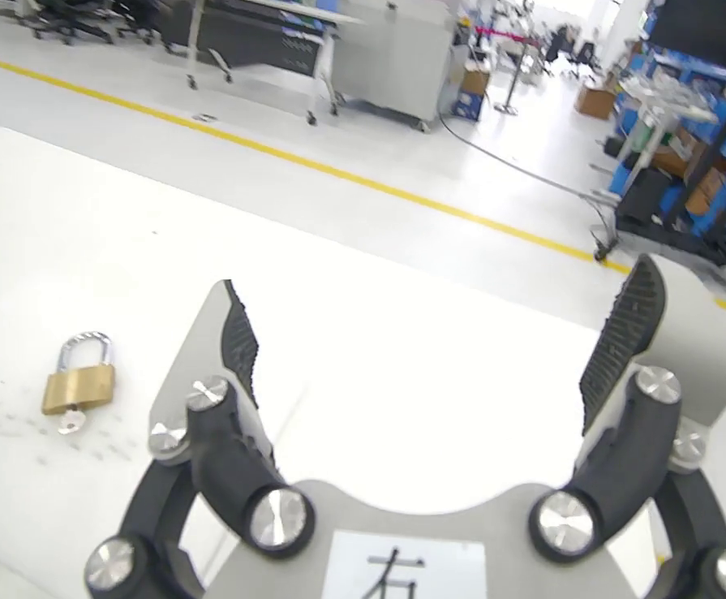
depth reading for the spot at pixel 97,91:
8.7 ft
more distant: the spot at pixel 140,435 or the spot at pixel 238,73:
The spot at pixel 238,73
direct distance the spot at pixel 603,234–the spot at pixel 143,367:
7.8 ft
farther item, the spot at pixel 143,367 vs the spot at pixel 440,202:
The spot at pixel 440,202
